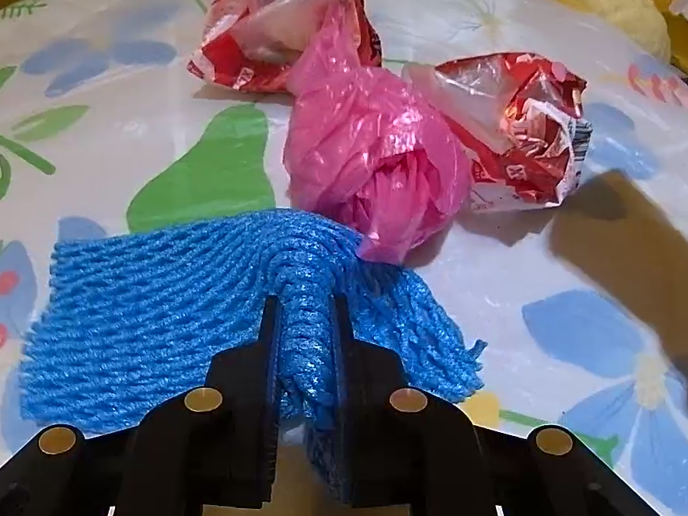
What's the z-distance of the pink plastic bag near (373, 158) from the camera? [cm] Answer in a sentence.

The pink plastic bag near (373, 158) has a depth from the camera of 13.5cm.

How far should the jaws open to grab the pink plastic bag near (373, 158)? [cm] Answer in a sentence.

Width-wise, the pink plastic bag near (373, 158) comes in at 5.3cm.

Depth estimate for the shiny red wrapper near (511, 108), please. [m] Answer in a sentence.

The shiny red wrapper near (511, 108) lies at roughly 0.162m from the camera.

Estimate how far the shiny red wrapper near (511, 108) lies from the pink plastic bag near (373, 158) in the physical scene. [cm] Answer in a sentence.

The distance from the pink plastic bag near (373, 158) to the shiny red wrapper near (511, 108) is 6.7cm.

